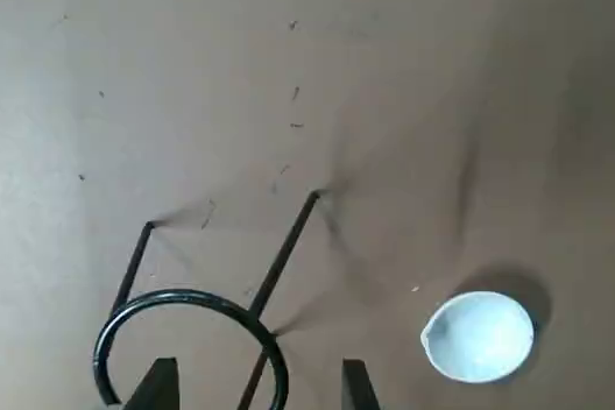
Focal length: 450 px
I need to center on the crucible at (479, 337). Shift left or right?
right

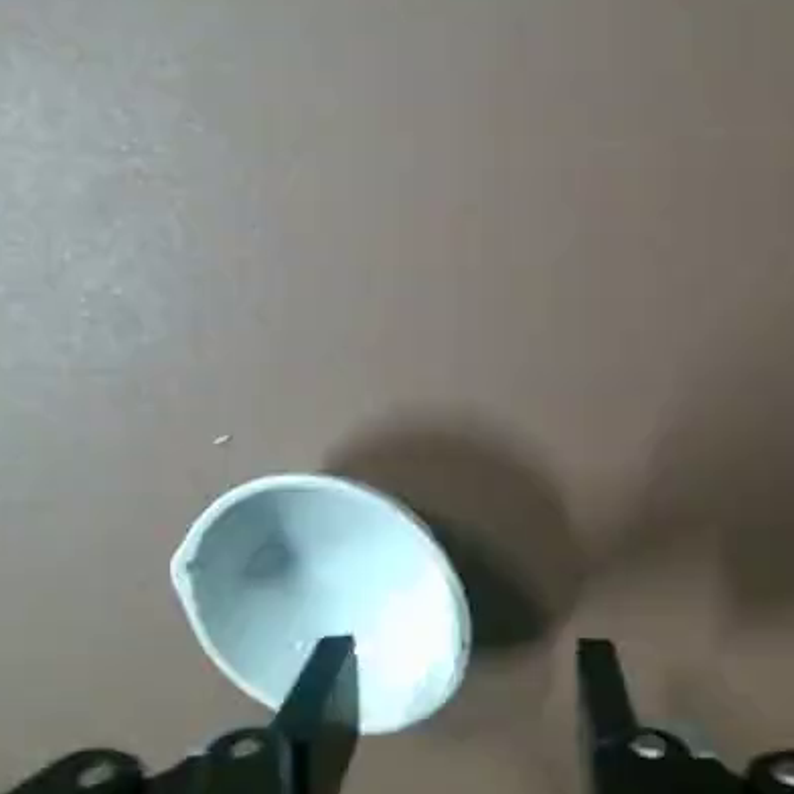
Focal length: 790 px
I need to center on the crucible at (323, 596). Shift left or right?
left

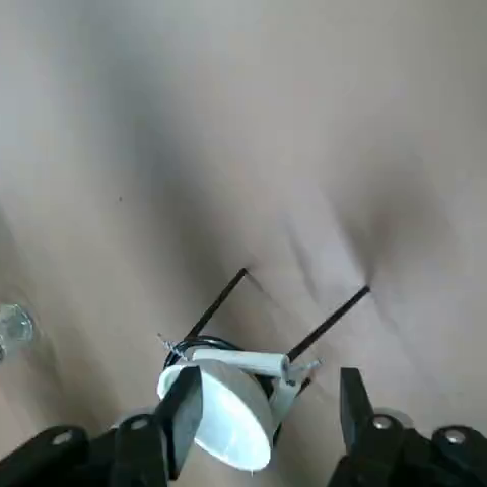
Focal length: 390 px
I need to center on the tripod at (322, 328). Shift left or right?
right

